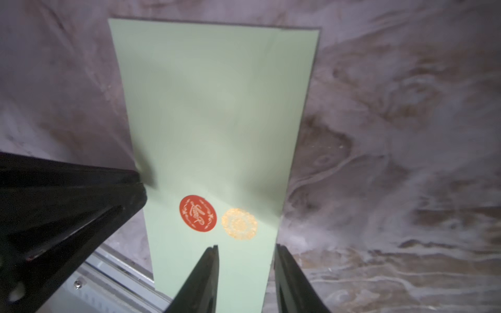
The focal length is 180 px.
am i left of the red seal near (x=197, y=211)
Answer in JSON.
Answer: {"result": false}
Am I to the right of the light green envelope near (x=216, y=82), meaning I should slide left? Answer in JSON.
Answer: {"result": true}
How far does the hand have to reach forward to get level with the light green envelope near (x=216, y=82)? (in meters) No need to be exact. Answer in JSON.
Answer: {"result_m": 0.04}
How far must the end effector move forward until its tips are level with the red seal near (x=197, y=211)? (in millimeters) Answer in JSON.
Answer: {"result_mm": 37}
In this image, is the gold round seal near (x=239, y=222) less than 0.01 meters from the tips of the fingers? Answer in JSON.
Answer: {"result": false}
